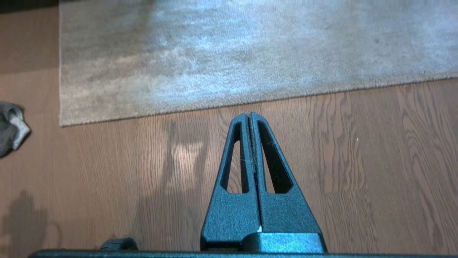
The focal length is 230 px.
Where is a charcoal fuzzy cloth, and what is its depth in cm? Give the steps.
Location: (15, 130)
Endpoints: (15, 104), (15, 150)
Size in pixels = 150 - 104 = 46 px
True size ~ 13.7 cm
Distance = focal length * true size / size in pixels = 230 * 13.7 / 46 = 68.5 cm
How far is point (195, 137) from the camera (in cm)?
66.3
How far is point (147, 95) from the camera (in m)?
0.68
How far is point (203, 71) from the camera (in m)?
0.68
